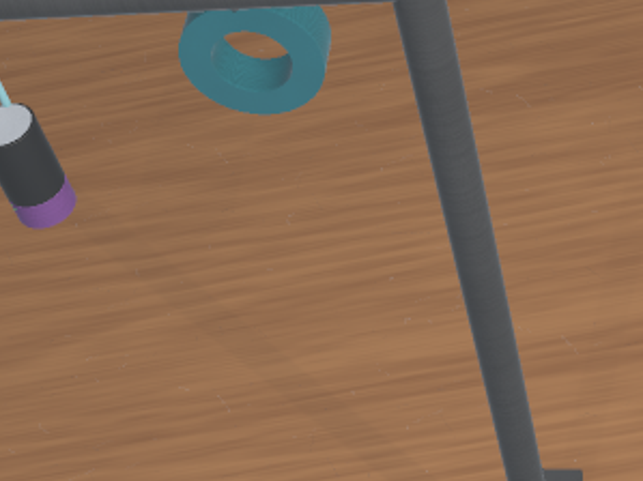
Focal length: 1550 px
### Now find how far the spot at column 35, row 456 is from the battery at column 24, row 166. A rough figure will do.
46 cm

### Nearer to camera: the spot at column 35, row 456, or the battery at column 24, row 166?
The battery at column 24, row 166

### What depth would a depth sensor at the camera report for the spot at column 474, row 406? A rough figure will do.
101 cm

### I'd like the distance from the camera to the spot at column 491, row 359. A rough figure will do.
72 cm

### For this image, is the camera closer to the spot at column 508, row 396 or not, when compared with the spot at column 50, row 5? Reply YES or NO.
NO

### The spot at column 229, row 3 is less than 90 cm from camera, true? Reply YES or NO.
YES

